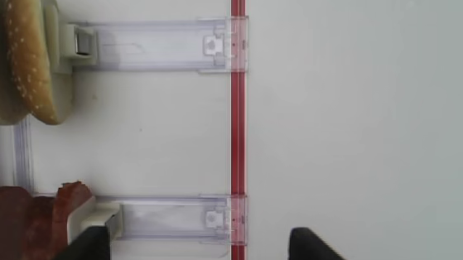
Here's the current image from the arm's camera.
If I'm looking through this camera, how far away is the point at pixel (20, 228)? 26.5cm.
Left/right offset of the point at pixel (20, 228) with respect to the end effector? 11.6cm left.
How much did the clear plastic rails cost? Can't tell from the photo.
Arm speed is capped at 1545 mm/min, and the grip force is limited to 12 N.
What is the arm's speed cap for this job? The arm's speed is capped at 1545 mm/min.
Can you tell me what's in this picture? Two clear plastic rails lie on a pale surface beside a red strip, with a sesame-topped bun and a reddish-brown item at the left and dark gripper tips along the bottom edge.
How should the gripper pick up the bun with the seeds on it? Grip it gently by its sides so that it doesn't get squashed.
